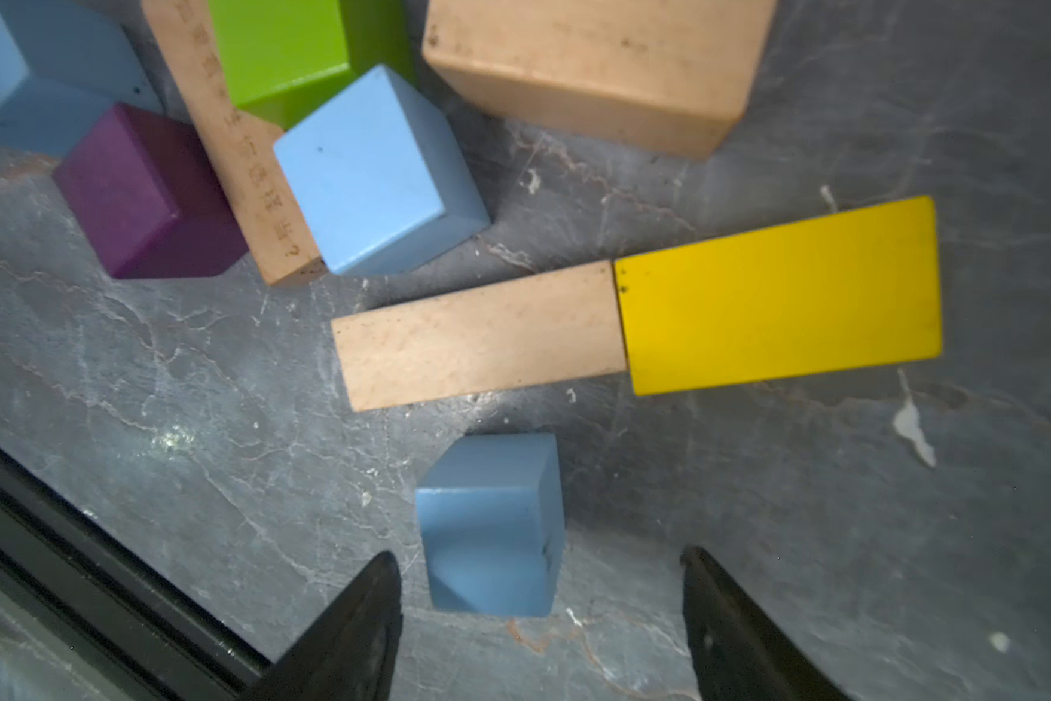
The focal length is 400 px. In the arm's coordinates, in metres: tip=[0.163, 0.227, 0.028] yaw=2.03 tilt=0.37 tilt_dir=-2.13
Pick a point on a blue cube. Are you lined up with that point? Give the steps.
Blue cube: pixel (491, 524)
Going straight down, the gripper lands at: (542, 569)
Offset right in the image ≈ -0.010 m
Offset up in the image ≈ 0.013 m
Image right, in the arm's axes = (cos(yaw), sin(yaw)) = (cos(2.03), sin(2.03)) = (-0.443, 0.896)
Image up, in the arm's axes = (-sin(yaw), cos(yaw)) = (-0.896, -0.443)
Move = offset right × image right + offset up × image up = -0.010 × (-0.443, 0.896) + 0.013 × (-0.896, -0.443) = (-0.007, -0.015) m
Target = tip + move = (0.163, 0.227) + (-0.007, -0.015) = (0.156, 0.212) m
Distance to move = √((-0.007)² + (-0.015)²) = 0.017 m
Lined up (within 0.02 m)? 0.017 < 0.02, so yes
